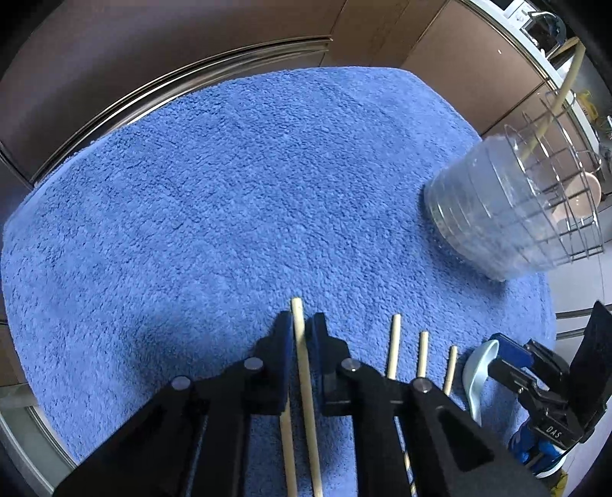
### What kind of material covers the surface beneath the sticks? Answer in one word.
Fabric

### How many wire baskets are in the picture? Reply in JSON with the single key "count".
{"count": 1}

### i need the depth for the spot at pixel 219,322
Report lengths in centimeters. Use a full sentence.
The depth of the spot at pixel 219,322 is 11cm.

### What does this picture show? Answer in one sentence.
A black gripper is holding a thin pale stick over a blue cloth, with more sticks, a spoon, a clear container with a wire basket and another robotic gripper nearby.

